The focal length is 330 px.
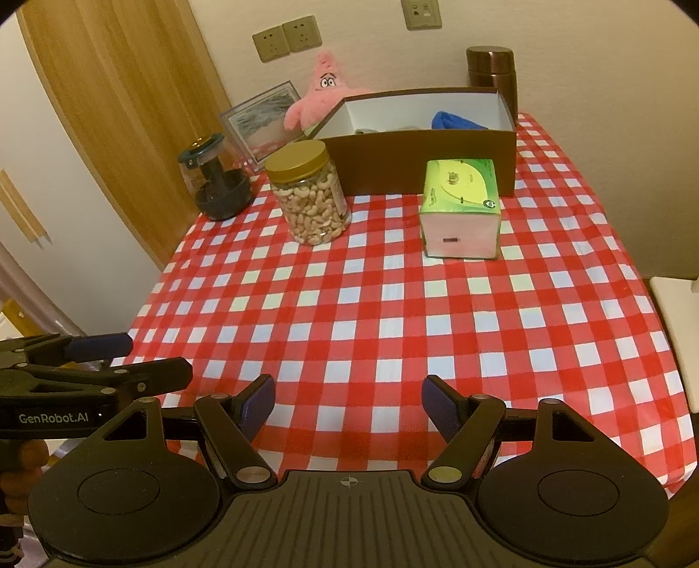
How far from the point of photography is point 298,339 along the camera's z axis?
391mm

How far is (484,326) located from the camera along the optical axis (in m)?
0.340

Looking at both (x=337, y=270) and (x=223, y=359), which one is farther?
(x=337, y=270)

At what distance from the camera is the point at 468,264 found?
403 millimetres

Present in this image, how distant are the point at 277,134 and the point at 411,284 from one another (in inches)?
22.44

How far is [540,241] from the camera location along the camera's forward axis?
15.58 inches

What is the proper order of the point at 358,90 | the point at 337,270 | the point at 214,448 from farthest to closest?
the point at 358,90, the point at 337,270, the point at 214,448

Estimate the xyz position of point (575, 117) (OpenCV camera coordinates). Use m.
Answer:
(0.624, -0.506, 0.631)

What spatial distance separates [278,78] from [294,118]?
16.5 centimetres

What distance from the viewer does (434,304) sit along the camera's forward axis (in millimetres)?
376

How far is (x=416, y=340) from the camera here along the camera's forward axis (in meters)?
0.351

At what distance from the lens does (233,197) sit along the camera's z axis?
59.4 cm

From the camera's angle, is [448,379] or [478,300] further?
[478,300]

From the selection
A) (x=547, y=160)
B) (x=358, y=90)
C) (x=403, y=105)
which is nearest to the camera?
(x=547, y=160)

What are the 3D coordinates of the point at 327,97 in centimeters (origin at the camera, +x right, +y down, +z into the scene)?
(-5.0, -46.5, 64.2)

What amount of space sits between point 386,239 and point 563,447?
43.0cm

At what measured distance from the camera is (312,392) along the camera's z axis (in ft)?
1.110

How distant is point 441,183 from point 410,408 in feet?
0.899

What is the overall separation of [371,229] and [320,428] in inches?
12.13

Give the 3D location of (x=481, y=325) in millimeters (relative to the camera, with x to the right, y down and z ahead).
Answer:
(146, 26, 340)

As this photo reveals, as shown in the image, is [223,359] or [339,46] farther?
[339,46]

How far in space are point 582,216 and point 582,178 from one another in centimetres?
13.0

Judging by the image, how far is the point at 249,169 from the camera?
0.724 meters
